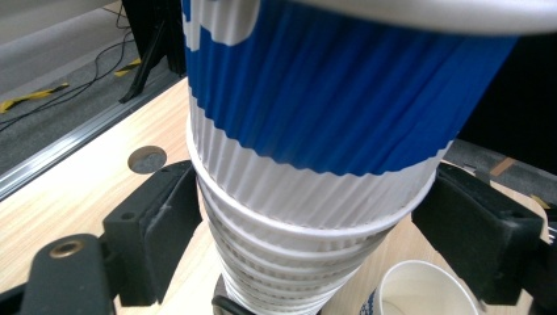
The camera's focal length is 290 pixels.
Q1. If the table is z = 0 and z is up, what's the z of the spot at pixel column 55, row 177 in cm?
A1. 0.0

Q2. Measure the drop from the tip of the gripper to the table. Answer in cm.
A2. 22.6

